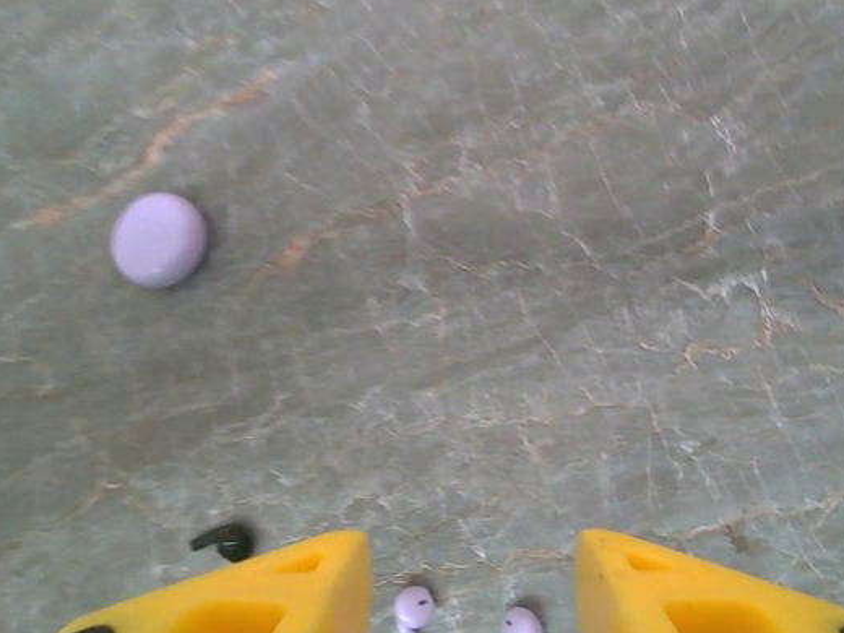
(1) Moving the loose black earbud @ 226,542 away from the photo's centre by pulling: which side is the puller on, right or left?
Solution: left
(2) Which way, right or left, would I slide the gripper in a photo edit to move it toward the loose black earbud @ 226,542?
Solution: left
